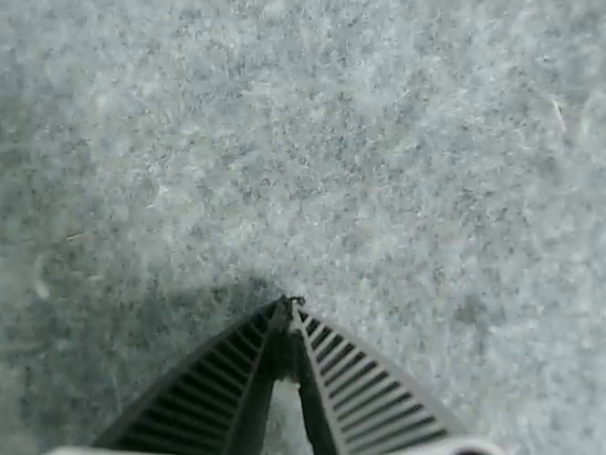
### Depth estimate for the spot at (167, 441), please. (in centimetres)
8.4

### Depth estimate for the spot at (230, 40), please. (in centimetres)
14.2

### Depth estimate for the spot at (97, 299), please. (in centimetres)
14.0

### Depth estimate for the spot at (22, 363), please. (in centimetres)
14.2

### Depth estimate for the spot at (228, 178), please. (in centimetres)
13.8

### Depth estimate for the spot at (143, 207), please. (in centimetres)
14.1

